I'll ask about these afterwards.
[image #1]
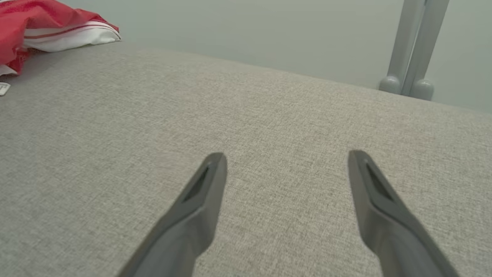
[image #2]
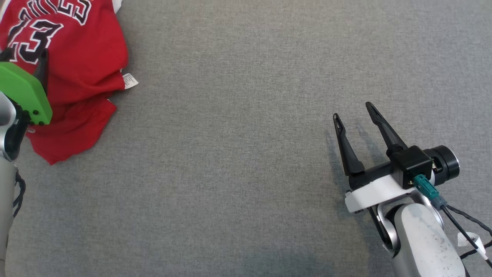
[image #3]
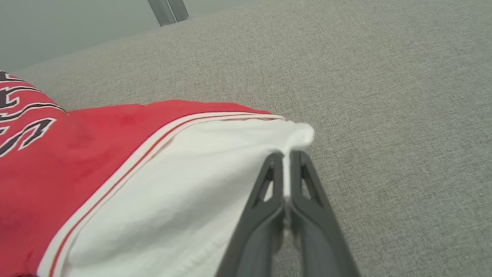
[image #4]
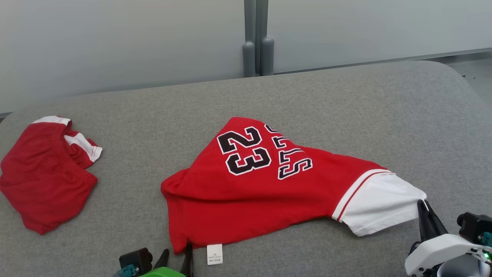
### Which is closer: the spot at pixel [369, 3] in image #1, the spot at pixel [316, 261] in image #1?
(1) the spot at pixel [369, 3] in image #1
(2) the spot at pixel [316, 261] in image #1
(2)

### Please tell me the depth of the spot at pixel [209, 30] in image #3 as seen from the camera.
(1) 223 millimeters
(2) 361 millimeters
(2)

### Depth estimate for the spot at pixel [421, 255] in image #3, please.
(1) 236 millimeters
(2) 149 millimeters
(2)

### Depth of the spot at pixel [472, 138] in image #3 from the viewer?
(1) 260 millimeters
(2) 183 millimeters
(2)

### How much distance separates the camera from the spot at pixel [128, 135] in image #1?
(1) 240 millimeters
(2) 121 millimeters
(1)

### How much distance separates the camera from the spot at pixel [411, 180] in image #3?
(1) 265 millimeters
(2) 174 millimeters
(2)

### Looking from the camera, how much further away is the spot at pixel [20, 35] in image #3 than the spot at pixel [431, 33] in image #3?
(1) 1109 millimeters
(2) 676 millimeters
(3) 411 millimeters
(3)

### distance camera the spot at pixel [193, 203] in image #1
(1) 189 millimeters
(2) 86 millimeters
(2)

